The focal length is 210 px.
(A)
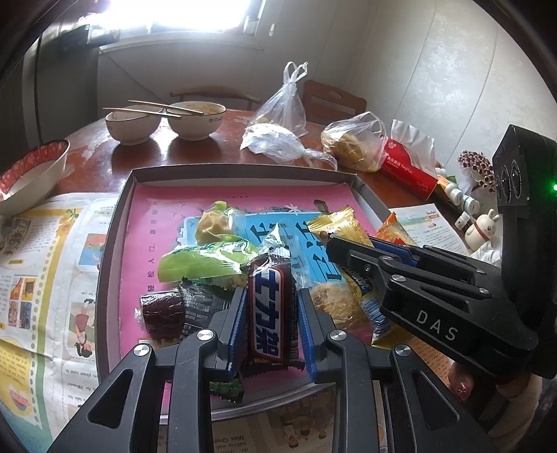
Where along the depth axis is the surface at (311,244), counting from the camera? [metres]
It's about 0.215 m away.
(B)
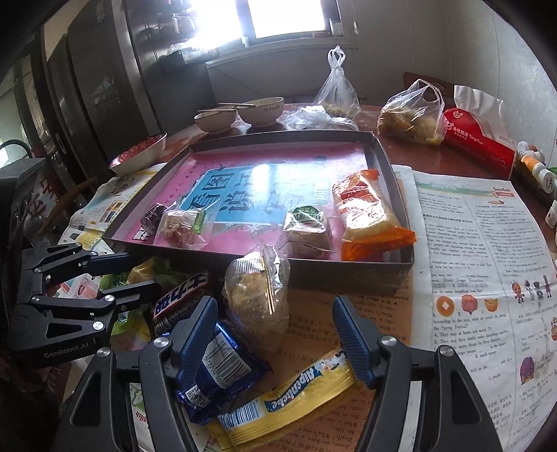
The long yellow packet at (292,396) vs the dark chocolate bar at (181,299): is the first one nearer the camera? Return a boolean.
true
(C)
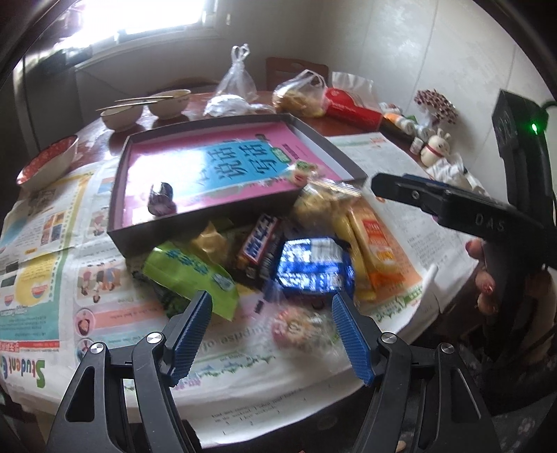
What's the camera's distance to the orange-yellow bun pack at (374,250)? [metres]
That's 0.190 m.
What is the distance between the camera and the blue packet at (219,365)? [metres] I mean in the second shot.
The blue packet at (219,365) sits about 0.104 m away.
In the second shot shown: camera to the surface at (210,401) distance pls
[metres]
Somewhere near 0.092 m.
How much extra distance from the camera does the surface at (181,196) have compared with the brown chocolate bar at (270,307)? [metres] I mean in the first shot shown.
by 0.101 m
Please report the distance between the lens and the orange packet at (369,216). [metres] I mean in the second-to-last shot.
0.134 m.
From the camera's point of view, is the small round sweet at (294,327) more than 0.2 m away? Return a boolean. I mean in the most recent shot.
false
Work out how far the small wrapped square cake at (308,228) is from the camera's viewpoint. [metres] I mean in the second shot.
The small wrapped square cake at (308,228) sits about 0.147 m away.
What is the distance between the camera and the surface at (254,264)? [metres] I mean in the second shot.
Roughly 0.121 m from the viewpoint.
